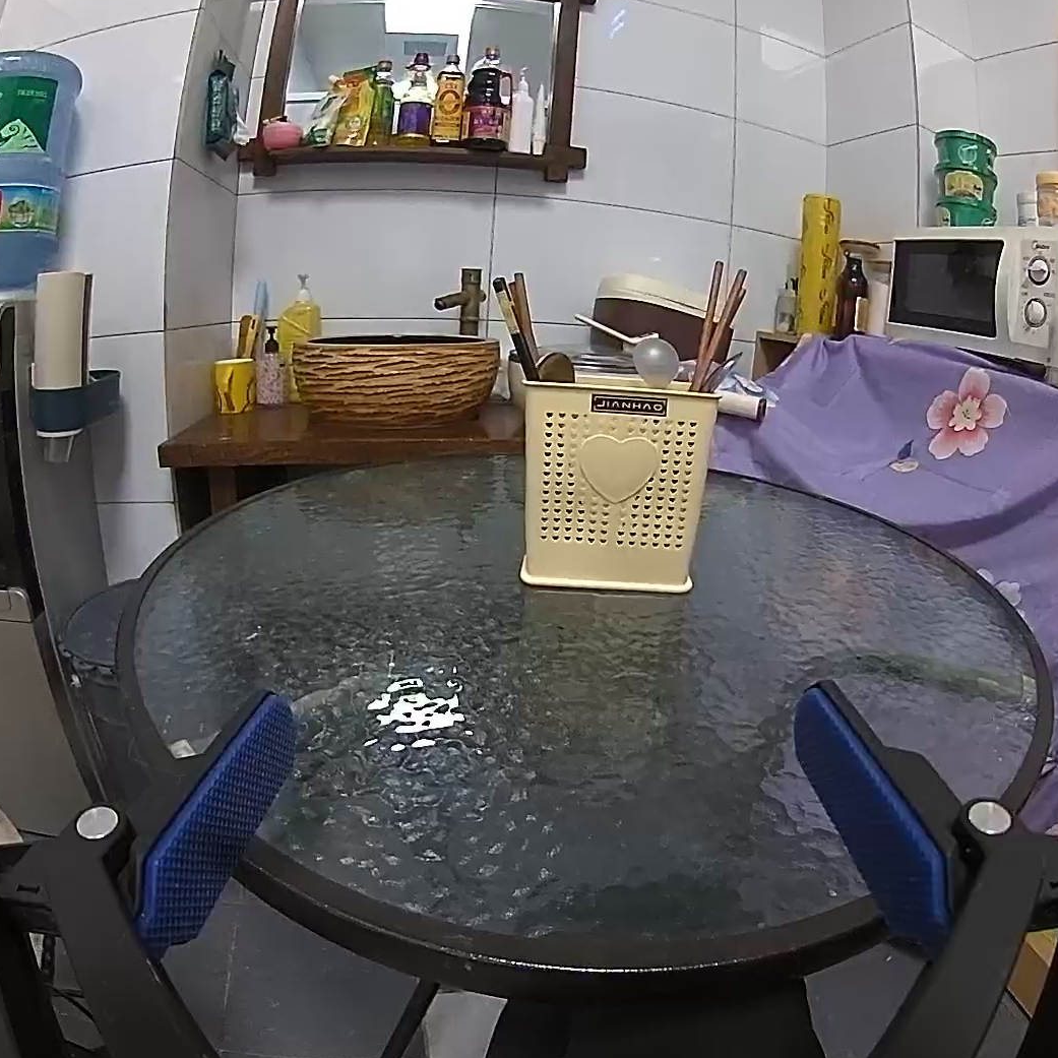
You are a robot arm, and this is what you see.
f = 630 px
(1) Is the microwave at (968, 287) to the right of the woven basin at (353, 378) or to the left of it, in the image?
Solution: right
(2) Does the cream perforated utensil holder at (618, 456) have a width below 11 inches? Yes or no?
Solution: yes
(3) For the woven basin at (353, 378) to end up at the cream perforated utensil holder at (618, 456), does it shift right or left?
Solution: right
(4) Does the woven basin at (353, 378) have a width larger than 10 inches? Yes or no?
Solution: no
(5) To reach the cream perforated utensil holder at (618, 456), which is stationary, would the microwave at (968, 287) move closer to the camera or farther from the camera?
Solution: closer
